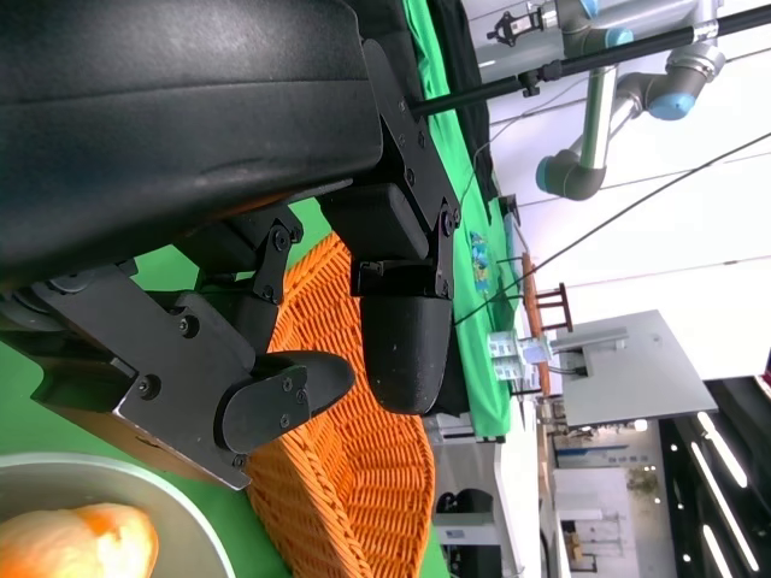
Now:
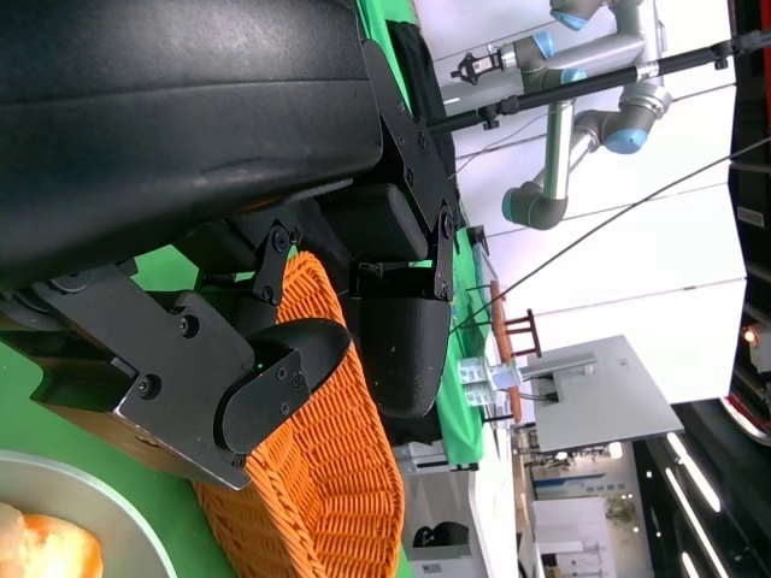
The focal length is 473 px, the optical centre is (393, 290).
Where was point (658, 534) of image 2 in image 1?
[679, 506]
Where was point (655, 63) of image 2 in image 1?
[715, 22]
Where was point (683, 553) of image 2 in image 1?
[704, 525]
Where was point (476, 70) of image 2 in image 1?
[514, 31]
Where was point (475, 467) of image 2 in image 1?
[501, 440]
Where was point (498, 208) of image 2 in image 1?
[531, 177]
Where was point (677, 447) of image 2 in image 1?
[705, 422]
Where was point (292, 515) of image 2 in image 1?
[330, 495]
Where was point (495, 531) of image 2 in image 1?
[518, 502]
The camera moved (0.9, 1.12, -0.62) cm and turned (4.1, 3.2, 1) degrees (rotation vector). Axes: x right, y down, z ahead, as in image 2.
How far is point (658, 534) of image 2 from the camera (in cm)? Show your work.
In image 1: (679, 506)
Lens distortion: small
Without the rotation = (679, 506) rotated by (-4.1, -3.2, -1) degrees = (657, 536)
Parallax in y = 536 − 534 = 2 px, too small to triangulate
Depth ≈ 462.5 cm
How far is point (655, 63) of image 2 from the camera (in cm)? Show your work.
In image 1: (715, 22)
Lens distortion: small
Without the rotation = (715, 22) rotated by (-4.1, -3.2, -1) degrees = (663, 68)
Parallax in x = 663 − 655 = 8 px, too small to triangulate
Depth ≈ 69.6 cm
